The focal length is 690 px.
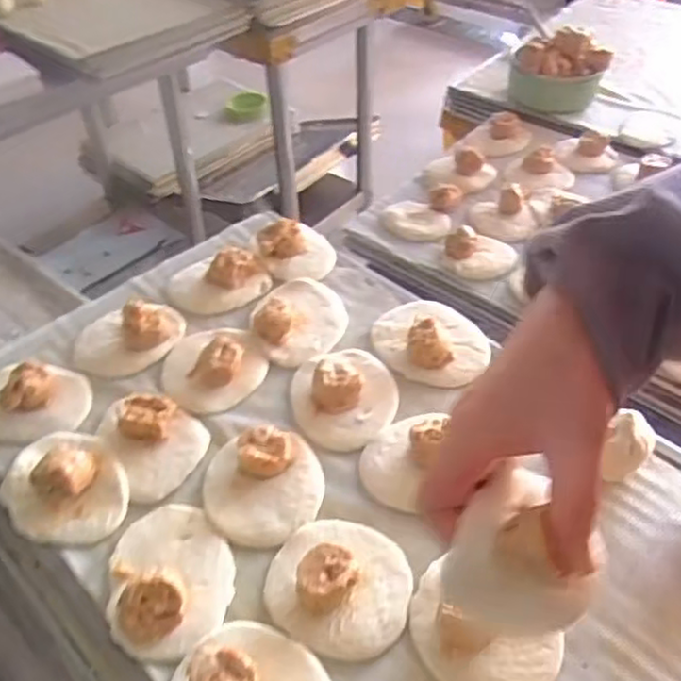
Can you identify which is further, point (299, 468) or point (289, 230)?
point (289, 230)

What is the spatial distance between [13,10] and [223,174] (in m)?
0.77

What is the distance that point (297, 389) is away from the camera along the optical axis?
23.47 inches

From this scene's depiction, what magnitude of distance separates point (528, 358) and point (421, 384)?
0.954 ft

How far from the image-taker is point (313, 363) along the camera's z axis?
1.995 feet

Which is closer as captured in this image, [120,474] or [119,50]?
[120,474]

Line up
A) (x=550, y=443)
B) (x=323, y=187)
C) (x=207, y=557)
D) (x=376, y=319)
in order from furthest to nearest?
(x=323, y=187)
(x=376, y=319)
(x=207, y=557)
(x=550, y=443)

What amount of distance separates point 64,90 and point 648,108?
3.525 feet

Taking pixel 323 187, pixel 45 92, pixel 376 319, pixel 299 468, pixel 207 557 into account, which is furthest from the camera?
pixel 323 187

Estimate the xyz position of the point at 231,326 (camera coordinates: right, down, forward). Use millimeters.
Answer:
(-103, -13, 658)

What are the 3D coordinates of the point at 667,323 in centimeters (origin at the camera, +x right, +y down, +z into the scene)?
(14.7, -0.8, 31.2)

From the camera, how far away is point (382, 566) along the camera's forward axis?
474 mm

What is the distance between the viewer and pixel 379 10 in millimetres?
1767

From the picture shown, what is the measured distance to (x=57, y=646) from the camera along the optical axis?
456 millimetres

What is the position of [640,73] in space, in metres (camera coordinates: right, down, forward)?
(0.522, -0.465, 1.208)

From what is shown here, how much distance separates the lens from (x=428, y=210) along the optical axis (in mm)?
913

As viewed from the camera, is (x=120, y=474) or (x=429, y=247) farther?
(x=429, y=247)

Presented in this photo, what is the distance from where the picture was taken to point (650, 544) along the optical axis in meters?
0.48

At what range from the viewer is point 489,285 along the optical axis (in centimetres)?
81.8

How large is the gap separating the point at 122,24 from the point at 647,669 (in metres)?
1.53

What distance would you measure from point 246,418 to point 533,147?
67.7 centimetres

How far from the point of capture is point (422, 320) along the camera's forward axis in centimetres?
60.9
